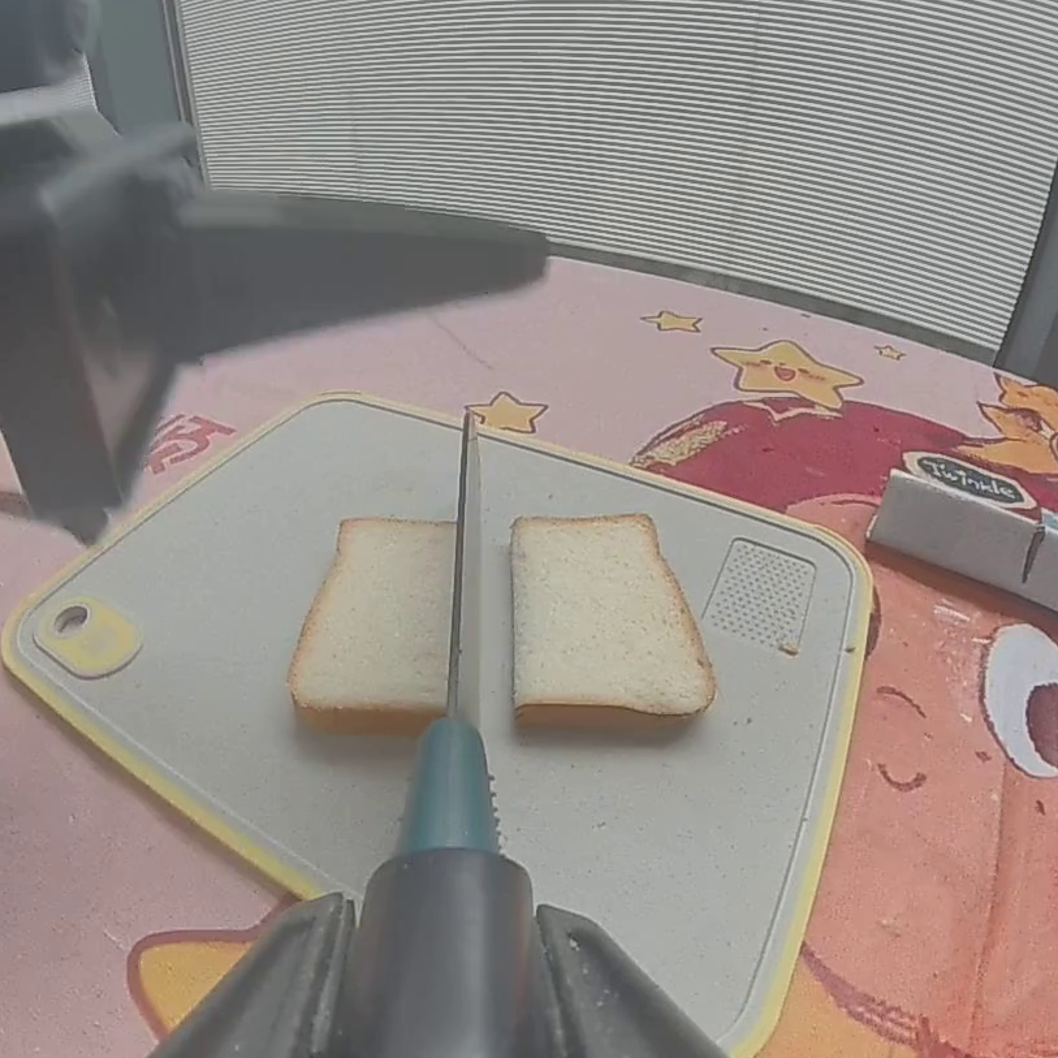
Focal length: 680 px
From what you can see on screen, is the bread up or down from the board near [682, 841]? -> Up
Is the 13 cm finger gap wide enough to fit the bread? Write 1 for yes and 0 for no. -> 1
